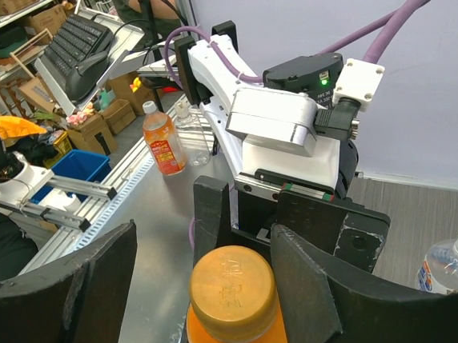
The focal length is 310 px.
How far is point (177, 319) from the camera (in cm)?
58.2
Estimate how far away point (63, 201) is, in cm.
90.2
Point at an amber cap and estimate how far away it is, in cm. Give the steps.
Location: (232, 287)
Endpoints: (226, 246), (240, 342)
Apparent span = sqrt((240 - 226)^2 + (342 - 246)^2) = 97 px
Actual span ≈ 4.2 cm
Depth = focal length * actual span / apparent span = 310 * 4.2 / 97 = 13.4 cm
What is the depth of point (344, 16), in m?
0.557
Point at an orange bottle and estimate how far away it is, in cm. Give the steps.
Location: (161, 135)
Endpoints: (147, 101), (175, 173)
Apparent span = sqrt((175 - 147)^2 + (173 - 101)^2) = 77 px
Actual span ≈ 20.2 cm
Depth = focal length * actual span / apparent span = 310 * 20.2 / 77 = 81.3 cm
